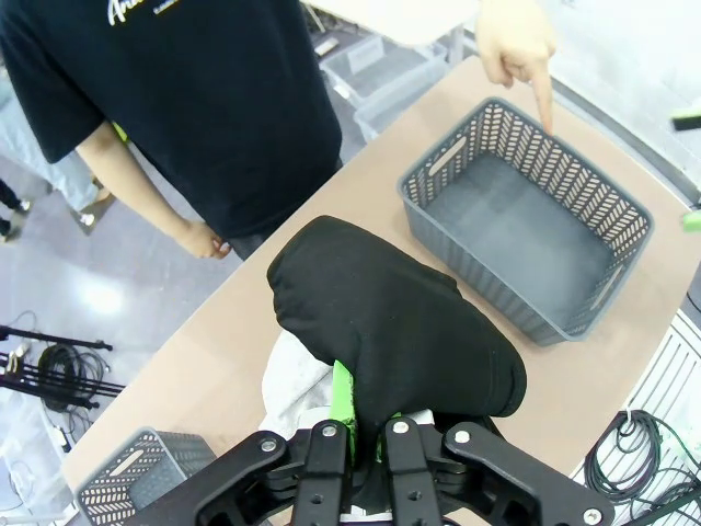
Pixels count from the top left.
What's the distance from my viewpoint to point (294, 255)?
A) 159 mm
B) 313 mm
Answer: A
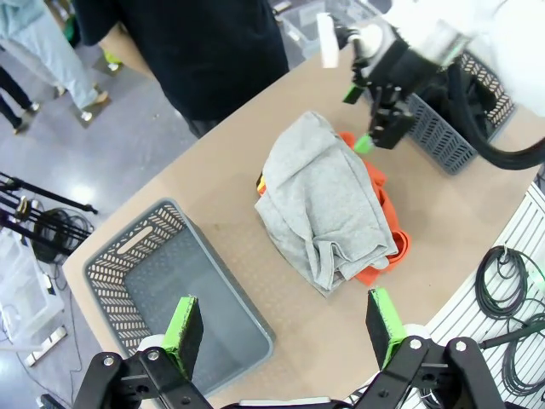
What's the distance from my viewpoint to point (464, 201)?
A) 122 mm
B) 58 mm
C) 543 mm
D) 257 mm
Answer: C
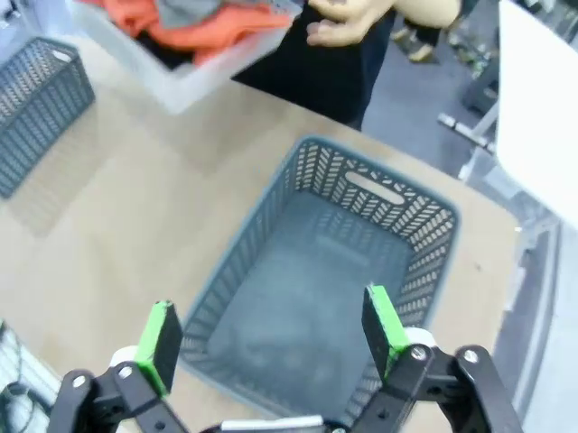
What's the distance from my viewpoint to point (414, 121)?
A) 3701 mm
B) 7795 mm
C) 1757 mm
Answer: C
